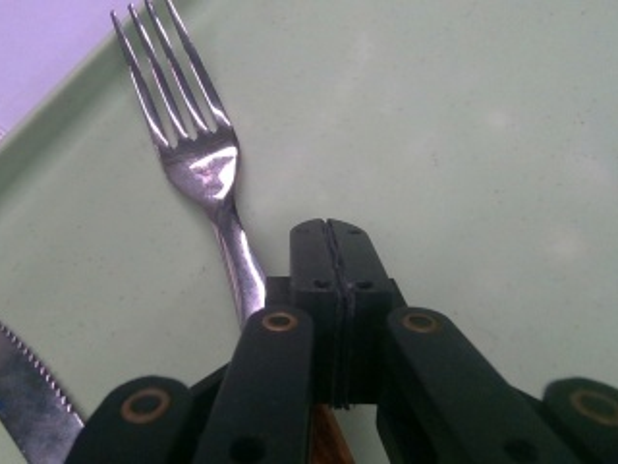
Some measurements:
Q: distance between the point at (252, 200) and the point at (541, 213)?
1. 2.5 cm
2. 1.3 cm
3. 8.5 cm
4. 4.6 cm
-> 3
The point at (70, 418) — depth?
1. 5.3 cm
2. 10.4 cm
-> 2
Give me the direct distance from the point at (112, 163) to the point at (130, 395).
1. 9.0 cm
2. 18.3 cm
3. 37.1 cm
4. 4.4 cm
-> 1
how far away is the point at (112, 163) from the camera in this shot
1. 12.5 cm
2. 7.0 cm
3. 22.5 cm
-> 1
Please report the distance between the lens and the point at (541, 213).
1. 3.9 cm
2. 7.0 cm
3. 12.6 cm
-> 3
